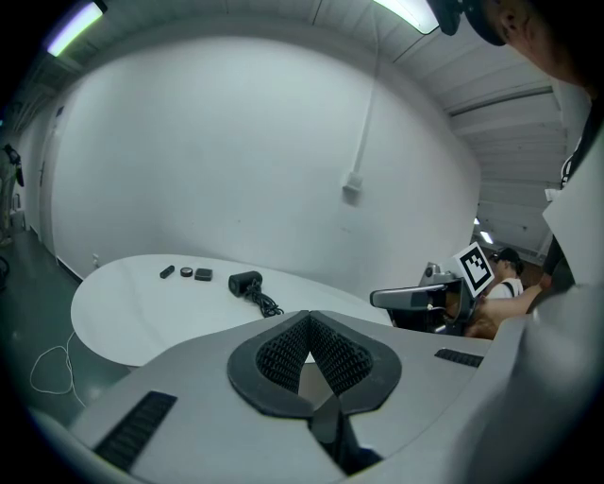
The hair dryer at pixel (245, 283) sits 47.5 cm from the camera.
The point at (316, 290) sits 68.1 cm from the camera.
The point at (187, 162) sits 55.5 cm from the camera.
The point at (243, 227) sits 69.3 cm from the camera.
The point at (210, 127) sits 53.6 cm from the camera.
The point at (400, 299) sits 16.0 cm from the camera.
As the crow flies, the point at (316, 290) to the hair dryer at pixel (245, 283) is 35.2 cm.
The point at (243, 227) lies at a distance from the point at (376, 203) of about 77.0 cm.
